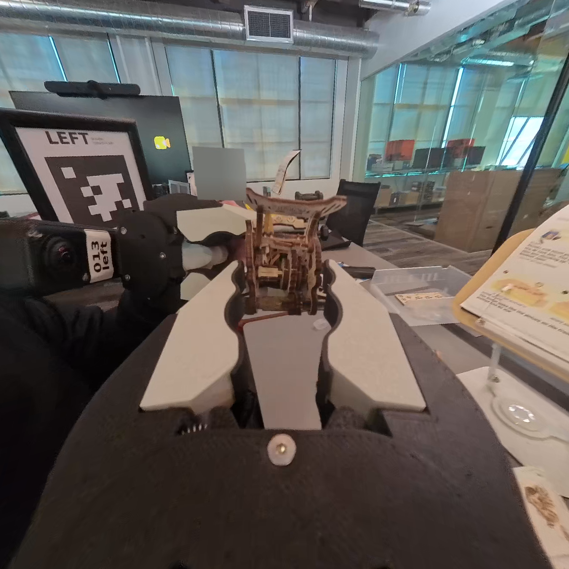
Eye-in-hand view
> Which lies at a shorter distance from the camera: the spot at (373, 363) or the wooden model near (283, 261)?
the spot at (373, 363)
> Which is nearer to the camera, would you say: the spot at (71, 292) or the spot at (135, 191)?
the spot at (135, 191)
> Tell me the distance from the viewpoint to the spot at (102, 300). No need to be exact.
223 centimetres
